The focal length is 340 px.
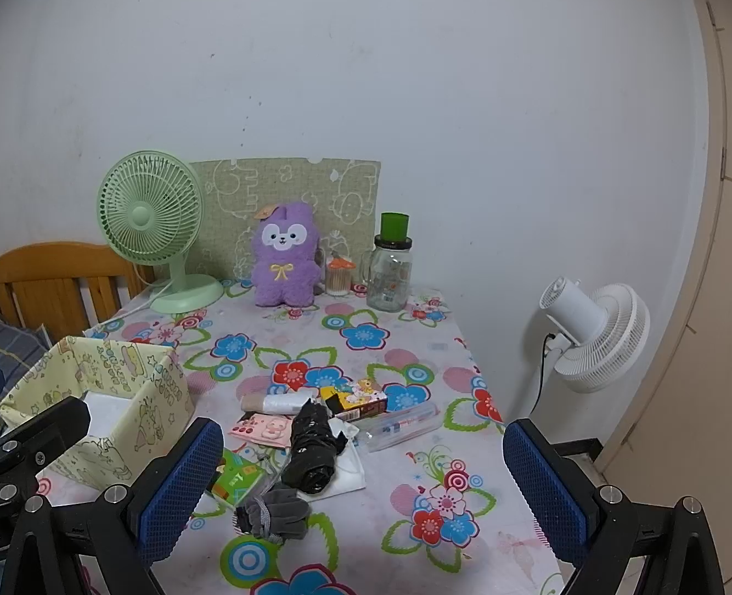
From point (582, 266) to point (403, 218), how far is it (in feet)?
1.85

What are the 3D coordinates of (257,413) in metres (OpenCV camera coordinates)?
(-0.130, 0.138, 0.374)

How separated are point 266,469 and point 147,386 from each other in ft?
0.49

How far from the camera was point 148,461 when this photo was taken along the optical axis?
250mm

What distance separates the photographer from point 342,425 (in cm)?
34.1

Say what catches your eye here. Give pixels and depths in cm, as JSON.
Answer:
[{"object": "pink pouch", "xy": [264, 427], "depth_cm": 34.6}, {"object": "white floor fan", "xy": [592, 333], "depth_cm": 64.3}, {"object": "crumpled black plastic bag", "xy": [313, 451], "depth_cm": 26.7}, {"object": "green tissue pack", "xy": [235, 477], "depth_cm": 26.9}, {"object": "grey knit glove", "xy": [274, 511], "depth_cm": 23.3}]

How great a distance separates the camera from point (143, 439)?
0.25 metres

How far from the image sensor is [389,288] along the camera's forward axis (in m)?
0.64

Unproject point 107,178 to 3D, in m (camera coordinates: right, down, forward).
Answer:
(-0.451, -0.222, 0.441)

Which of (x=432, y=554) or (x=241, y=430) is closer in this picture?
(x=432, y=554)

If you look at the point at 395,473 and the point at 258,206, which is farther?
the point at 258,206

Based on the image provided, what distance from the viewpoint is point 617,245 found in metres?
0.77

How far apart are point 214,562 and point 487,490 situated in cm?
27.9

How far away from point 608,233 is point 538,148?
32.8 cm

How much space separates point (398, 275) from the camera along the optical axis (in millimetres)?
638

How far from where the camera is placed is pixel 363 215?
73.5 centimetres

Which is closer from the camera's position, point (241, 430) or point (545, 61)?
point (241, 430)

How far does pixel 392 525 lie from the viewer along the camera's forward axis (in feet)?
0.85
